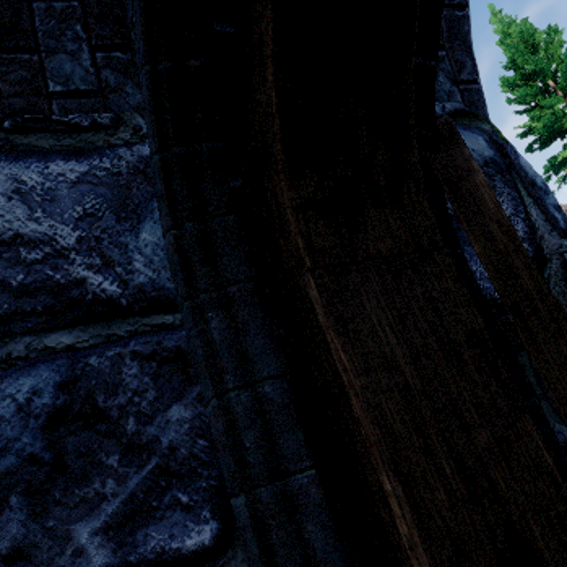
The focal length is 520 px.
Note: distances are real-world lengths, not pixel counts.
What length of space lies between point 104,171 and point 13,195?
0.28 metres

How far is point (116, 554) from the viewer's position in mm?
1143

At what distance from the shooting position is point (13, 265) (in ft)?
4.55

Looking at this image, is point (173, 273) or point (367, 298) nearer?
point (367, 298)

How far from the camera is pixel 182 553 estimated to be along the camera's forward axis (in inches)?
46.7

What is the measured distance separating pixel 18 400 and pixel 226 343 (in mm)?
585

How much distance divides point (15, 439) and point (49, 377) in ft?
0.54

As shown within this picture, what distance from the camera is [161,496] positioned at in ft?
4.03

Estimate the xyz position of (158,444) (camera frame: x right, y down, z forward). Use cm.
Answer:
(-32, 41, 128)

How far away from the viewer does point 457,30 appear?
243cm

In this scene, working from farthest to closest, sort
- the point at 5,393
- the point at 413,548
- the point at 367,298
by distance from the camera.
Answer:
the point at 5,393, the point at 367,298, the point at 413,548

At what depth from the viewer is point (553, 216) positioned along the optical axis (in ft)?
7.12

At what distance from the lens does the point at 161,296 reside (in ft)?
4.84

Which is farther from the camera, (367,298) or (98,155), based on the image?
(98,155)

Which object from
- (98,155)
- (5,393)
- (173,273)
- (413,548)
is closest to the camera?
(413,548)

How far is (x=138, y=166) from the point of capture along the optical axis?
1.67m

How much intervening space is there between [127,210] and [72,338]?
443mm

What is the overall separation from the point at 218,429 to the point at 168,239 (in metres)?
0.43

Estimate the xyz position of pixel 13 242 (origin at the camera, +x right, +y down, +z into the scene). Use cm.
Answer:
(-75, -11, 142)

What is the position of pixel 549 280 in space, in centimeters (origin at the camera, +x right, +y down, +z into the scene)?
(99, -1, 198)

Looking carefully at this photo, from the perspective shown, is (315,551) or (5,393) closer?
(315,551)

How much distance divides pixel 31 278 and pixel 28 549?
2.21 feet

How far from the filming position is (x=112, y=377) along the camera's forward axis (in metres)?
1.33
